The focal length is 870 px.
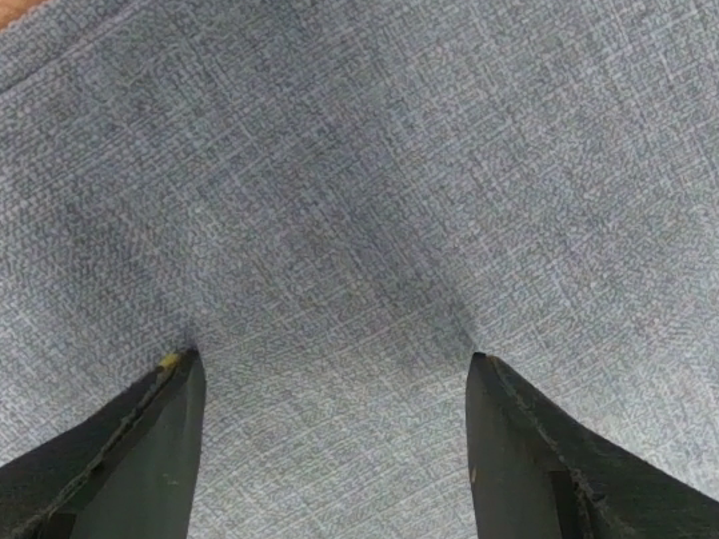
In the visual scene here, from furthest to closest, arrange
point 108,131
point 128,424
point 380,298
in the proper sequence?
1. point 380,298
2. point 108,131
3. point 128,424

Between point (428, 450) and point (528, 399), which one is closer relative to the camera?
point (528, 399)

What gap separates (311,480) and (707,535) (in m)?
0.101

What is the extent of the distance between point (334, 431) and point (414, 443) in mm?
17

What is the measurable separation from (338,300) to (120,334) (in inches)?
1.48

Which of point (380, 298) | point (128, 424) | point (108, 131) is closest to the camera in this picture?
point (128, 424)

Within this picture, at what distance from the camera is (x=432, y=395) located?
6.52 inches

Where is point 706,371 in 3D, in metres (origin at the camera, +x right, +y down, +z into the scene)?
(0.071, 0.021, 0.179)

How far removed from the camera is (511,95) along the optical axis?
144 mm

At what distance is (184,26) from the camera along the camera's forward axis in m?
0.127

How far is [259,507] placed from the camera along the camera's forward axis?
0.548 feet

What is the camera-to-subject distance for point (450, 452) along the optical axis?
17.2 centimetres

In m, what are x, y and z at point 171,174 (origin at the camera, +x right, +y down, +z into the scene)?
(-0.030, -0.015, 0.136)

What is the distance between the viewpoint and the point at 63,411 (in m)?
0.149

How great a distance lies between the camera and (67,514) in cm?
7.9

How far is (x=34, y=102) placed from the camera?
0.126m

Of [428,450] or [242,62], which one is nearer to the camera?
[242,62]

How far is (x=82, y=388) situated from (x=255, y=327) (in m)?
0.032

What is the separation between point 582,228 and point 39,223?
93 millimetres

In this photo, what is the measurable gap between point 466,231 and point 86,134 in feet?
0.215

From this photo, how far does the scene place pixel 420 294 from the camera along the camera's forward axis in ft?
0.511

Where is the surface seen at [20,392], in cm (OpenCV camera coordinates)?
(-5.8, 2.1, 14.6)

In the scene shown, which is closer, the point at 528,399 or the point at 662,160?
the point at 528,399
